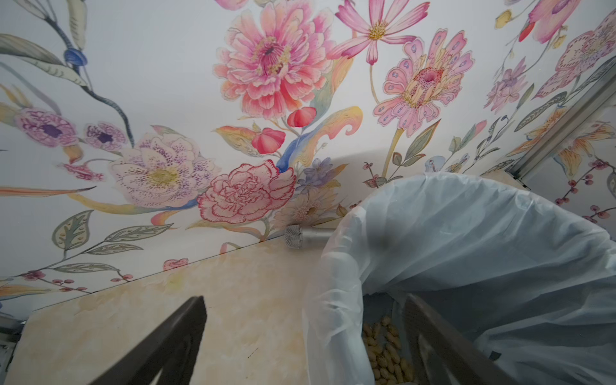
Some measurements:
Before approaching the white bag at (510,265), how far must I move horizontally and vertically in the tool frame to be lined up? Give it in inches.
Right by 8.6 inches, then down by 3.3 inches.
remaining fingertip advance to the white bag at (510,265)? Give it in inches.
About 4.2 inches.
